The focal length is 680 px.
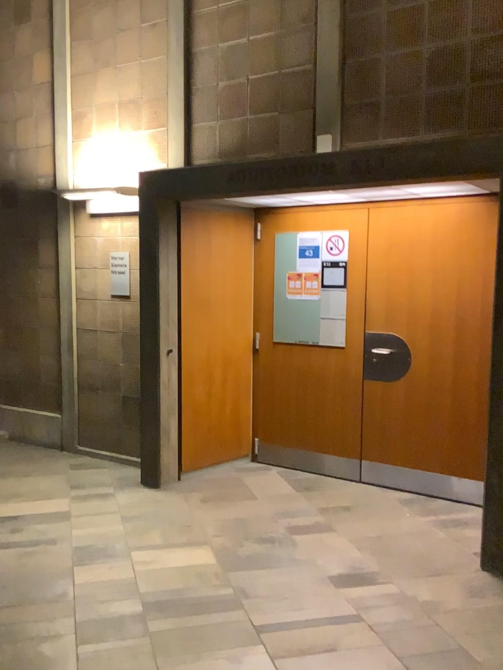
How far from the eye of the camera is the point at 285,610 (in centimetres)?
310

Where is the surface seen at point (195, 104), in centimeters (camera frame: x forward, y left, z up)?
(490, 40, 164)

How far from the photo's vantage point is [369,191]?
3.97m

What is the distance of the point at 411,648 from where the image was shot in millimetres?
2793

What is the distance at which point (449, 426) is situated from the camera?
473cm

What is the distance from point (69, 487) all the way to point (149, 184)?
2204 mm

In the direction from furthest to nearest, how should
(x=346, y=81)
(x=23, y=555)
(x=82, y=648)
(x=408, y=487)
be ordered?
(x=408, y=487) → (x=346, y=81) → (x=23, y=555) → (x=82, y=648)

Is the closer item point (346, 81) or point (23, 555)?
point (23, 555)

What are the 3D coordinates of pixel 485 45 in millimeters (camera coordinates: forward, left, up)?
(3763, -1270, 1569)

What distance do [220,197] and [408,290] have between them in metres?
1.46

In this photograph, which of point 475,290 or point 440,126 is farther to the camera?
point 475,290

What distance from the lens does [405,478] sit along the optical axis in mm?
4899

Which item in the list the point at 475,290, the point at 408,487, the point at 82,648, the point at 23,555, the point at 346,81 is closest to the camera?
the point at 82,648

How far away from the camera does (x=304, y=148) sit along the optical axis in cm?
442

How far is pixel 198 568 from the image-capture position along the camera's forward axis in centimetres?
351

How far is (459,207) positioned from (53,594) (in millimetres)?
3424

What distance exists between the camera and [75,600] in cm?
312

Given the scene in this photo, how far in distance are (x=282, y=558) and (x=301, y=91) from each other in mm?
2865

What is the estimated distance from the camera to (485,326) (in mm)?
4504

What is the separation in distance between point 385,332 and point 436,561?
1.78 meters

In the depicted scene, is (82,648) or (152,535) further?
(152,535)

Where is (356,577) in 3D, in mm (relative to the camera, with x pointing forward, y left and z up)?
(3452, -532, -1233)

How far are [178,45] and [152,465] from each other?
3.02 metres
